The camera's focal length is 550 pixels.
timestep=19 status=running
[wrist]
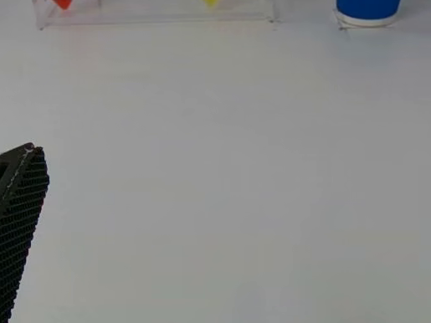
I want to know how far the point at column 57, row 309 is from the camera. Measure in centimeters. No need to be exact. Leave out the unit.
27
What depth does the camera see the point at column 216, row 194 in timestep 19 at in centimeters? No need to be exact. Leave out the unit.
34
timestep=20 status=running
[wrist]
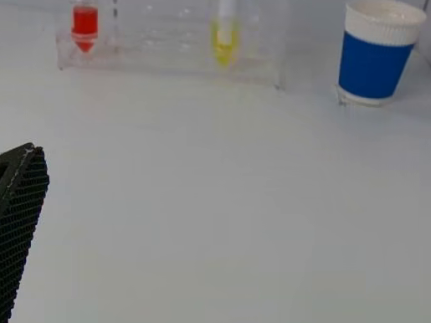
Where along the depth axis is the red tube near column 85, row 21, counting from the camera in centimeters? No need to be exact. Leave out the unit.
56
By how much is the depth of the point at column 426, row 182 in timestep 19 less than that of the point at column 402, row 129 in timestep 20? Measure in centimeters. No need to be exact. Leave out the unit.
19
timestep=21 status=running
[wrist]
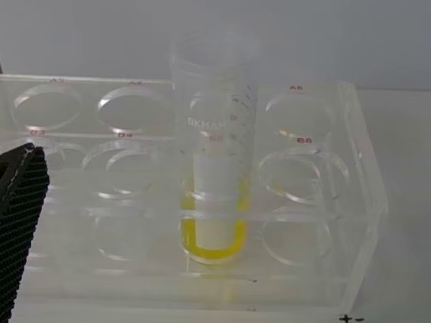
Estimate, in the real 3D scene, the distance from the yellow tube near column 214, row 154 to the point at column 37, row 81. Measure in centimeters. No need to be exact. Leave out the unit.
11
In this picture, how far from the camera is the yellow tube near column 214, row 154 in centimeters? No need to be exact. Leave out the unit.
19
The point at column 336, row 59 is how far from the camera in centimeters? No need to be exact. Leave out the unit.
36
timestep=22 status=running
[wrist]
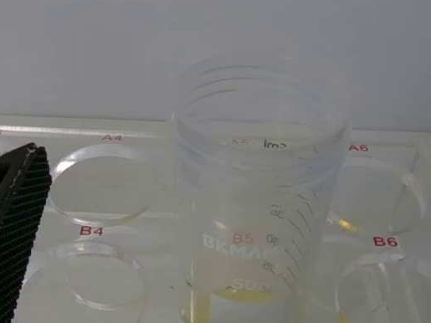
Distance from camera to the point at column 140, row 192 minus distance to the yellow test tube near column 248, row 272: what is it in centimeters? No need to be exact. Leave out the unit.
13
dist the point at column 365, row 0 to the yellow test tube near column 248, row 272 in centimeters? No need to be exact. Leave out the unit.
18
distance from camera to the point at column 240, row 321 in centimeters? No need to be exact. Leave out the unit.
11
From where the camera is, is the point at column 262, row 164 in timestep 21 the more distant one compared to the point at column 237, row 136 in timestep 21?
Yes.
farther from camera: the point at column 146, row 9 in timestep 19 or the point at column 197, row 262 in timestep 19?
point at column 146, row 9 in timestep 19
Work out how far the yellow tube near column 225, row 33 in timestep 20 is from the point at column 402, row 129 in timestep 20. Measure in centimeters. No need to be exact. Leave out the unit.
20
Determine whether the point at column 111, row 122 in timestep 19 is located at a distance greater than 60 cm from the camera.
No.
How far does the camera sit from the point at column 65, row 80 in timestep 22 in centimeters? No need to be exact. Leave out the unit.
27
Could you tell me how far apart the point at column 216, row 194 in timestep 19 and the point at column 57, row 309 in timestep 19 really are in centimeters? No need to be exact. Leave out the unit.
12
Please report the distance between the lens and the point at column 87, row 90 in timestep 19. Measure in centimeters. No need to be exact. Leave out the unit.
44
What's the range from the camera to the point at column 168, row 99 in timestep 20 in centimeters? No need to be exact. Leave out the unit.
53
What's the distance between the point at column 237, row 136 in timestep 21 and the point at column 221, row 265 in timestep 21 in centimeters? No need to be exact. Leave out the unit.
7
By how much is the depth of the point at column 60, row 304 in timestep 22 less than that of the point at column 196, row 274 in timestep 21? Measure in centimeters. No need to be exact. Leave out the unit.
6
